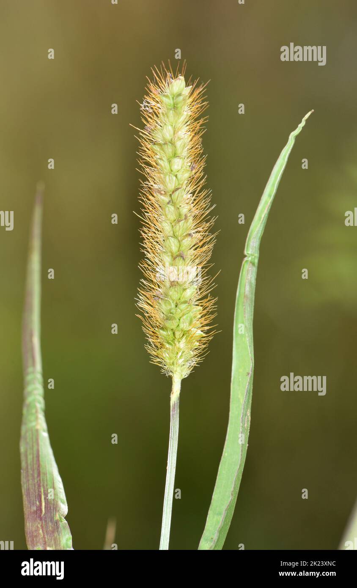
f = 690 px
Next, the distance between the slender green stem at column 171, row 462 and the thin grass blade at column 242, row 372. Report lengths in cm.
Roughly 2.1 cm.
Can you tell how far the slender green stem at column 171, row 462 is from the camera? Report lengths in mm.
Roughly 123 mm.
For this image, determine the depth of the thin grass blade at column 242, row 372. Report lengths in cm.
Roughly 12.9 cm.
